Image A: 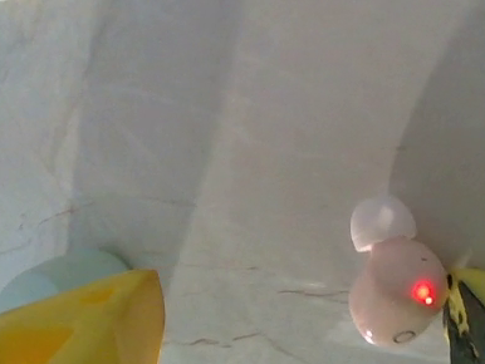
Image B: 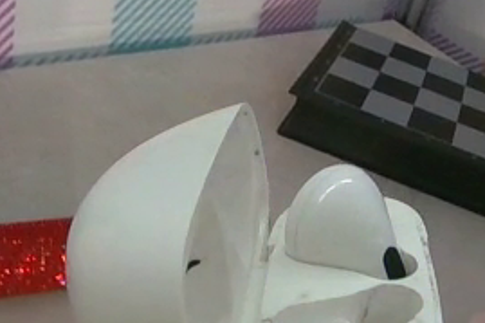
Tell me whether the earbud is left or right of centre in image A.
right
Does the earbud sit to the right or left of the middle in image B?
right
